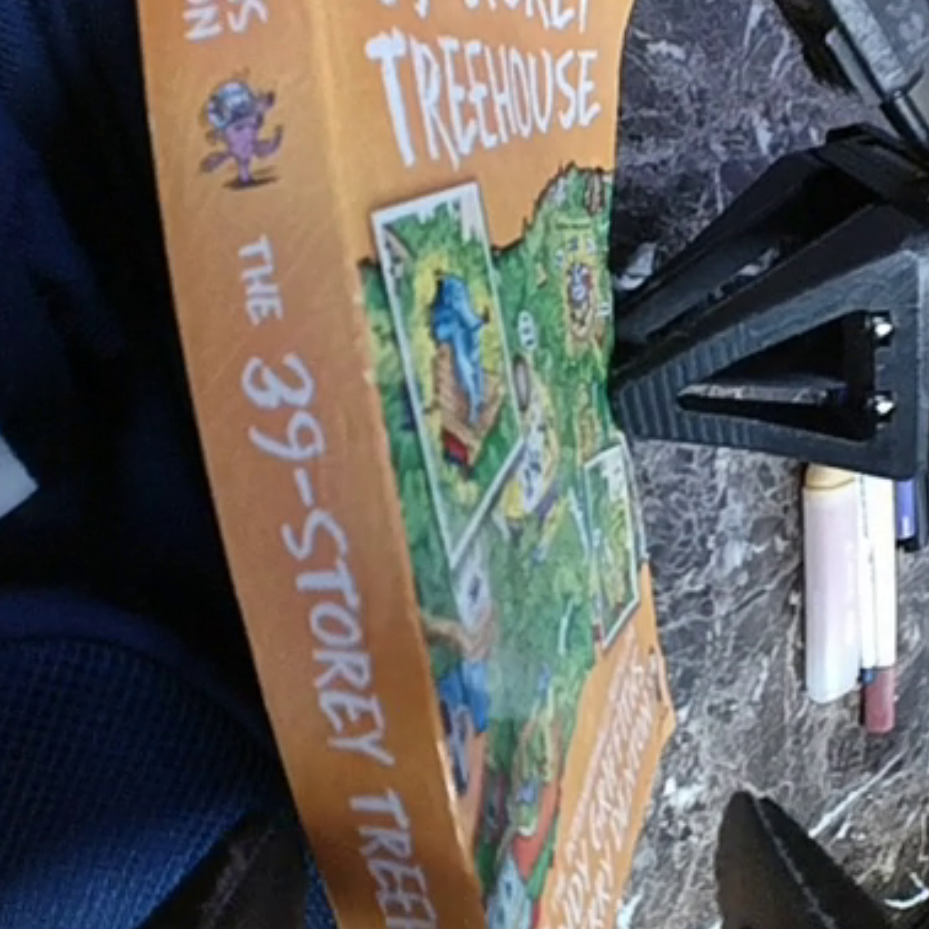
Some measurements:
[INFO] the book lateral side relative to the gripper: left
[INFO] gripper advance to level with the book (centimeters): 3
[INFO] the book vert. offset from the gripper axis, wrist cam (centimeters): up 9
